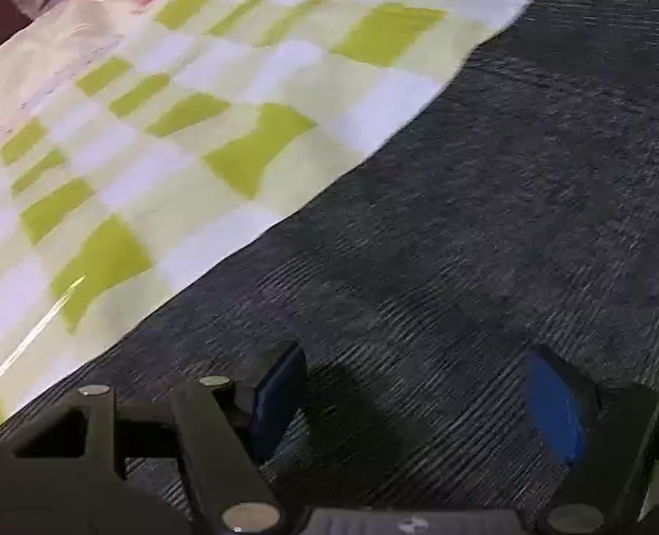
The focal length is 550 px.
<question>How far back from the lens is pixel x=617, y=480?
A. 21.9 cm
B. 6.5 cm
C. 11.9 cm</question>
<answer>B. 6.5 cm</answer>
<question>Kindly provide the distance between pixel x=458, y=206 and pixel x=586, y=477.
A. 6.3 cm
B. 13.5 cm</question>
<answer>B. 13.5 cm</answer>
<question>What is the true 3D distance from pixel x=506, y=103 to pixel x=617, y=480?
A. 28.7 cm
B. 17.8 cm
C. 46.0 cm</question>
<answer>B. 17.8 cm</answer>
<question>How far away does pixel x=35, y=204 sit from the point where this was shot?
A. 52.7 cm
B. 35.7 cm</question>
<answer>B. 35.7 cm</answer>
<question>Camera-to-pixel x=506, y=103 range?
A. 13.5 cm
B. 21.0 cm</question>
<answer>B. 21.0 cm</answer>
<question>Quick one: depth of pixel x=586, y=477?
A. 13.9 cm
B. 6.6 cm</question>
<answer>B. 6.6 cm</answer>
